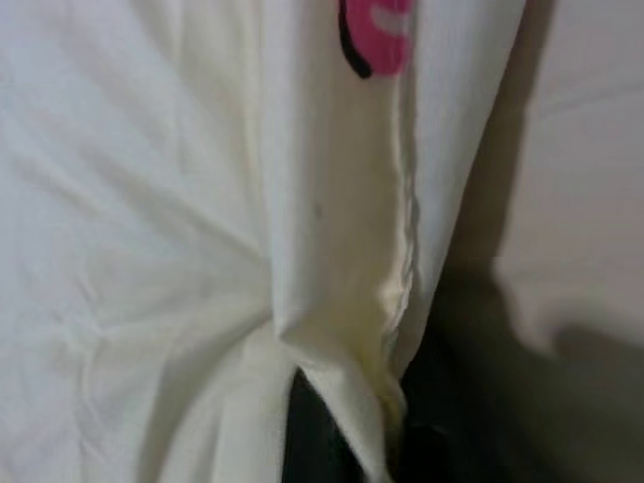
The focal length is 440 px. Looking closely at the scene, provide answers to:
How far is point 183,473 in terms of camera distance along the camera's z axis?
0.11 meters

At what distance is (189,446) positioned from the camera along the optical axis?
0.338 ft

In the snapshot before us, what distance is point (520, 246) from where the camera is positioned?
7.8cm

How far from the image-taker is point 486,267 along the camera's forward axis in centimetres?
8.0

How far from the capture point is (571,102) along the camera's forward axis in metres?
0.07

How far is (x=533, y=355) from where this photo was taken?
82 mm

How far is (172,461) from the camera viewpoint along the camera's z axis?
110mm

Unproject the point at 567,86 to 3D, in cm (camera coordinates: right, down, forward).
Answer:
(3.8, -2.4, 6.8)

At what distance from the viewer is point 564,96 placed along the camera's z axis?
2.68 inches

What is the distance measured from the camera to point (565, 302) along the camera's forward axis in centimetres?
7.8

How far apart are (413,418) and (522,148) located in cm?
4.7

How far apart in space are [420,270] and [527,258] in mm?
20

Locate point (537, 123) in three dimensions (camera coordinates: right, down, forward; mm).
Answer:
(38, -21, 77)

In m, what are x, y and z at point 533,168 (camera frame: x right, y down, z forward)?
(0.035, -0.012, 0.074)
